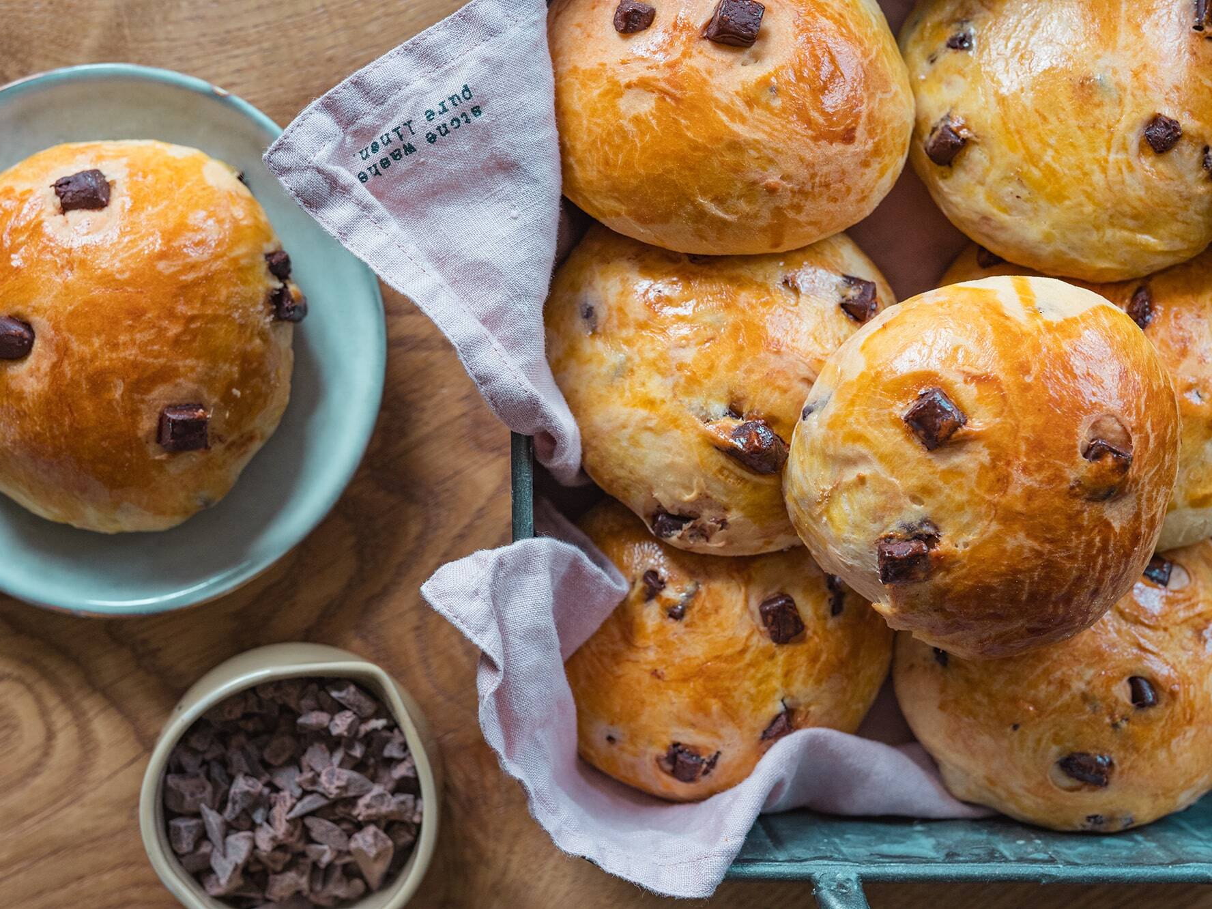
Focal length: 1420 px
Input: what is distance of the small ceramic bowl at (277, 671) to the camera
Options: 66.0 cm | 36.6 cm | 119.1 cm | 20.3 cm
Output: 36.6 cm
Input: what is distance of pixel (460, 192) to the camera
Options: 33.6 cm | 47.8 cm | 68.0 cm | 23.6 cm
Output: 33.6 cm
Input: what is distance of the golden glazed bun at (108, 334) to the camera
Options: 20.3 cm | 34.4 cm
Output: 34.4 cm
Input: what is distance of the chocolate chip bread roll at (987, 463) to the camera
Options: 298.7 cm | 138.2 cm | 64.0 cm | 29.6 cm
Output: 29.6 cm
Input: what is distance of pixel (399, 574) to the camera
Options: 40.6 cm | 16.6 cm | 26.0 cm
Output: 40.6 cm
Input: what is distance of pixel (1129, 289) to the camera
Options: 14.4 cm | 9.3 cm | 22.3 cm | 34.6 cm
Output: 34.6 cm
